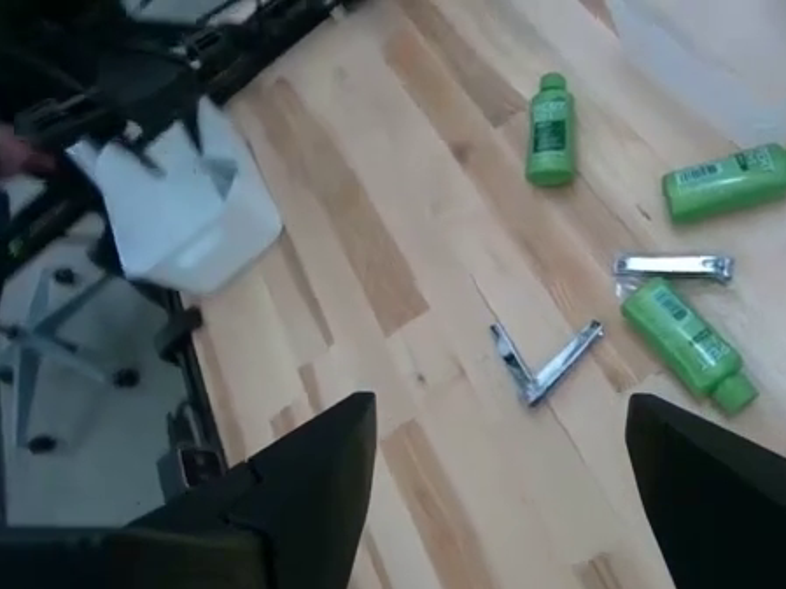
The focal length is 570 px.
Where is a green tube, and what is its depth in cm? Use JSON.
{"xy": [690, 347], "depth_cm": 36.4}
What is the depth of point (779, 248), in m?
0.388
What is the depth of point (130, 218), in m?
0.572
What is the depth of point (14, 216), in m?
0.750
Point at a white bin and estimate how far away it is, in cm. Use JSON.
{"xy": [221, 207], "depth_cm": 50.9}
